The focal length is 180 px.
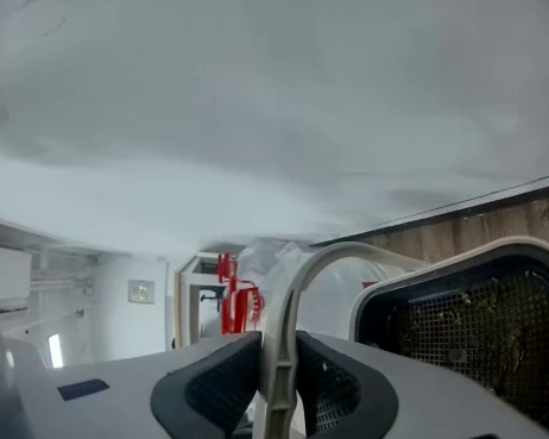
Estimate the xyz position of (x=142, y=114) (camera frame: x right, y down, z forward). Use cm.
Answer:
(-14.2, -11.8, 16.0)

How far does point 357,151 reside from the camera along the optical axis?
210 millimetres

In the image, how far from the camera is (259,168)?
0.27 m

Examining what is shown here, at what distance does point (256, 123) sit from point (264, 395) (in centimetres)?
23.1

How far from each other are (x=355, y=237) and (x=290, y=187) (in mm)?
413

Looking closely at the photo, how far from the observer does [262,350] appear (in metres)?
0.09

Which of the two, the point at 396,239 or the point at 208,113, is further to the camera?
the point at 396,239

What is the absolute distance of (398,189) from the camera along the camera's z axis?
0.28 meters

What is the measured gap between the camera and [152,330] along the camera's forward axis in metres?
2.52

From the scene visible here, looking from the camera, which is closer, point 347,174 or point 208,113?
point 208,113

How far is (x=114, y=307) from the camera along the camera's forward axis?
7.764 ft

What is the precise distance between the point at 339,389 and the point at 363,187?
29.9 centimetres

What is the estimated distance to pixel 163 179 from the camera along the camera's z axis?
0.30m

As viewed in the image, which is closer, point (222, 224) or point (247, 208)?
point (247, 208)

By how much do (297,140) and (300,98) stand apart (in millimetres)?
60

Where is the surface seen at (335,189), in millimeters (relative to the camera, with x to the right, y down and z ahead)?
(109, -55, 315)

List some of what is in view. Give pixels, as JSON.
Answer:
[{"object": "tub", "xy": [483, 331]}]

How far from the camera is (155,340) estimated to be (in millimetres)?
2479
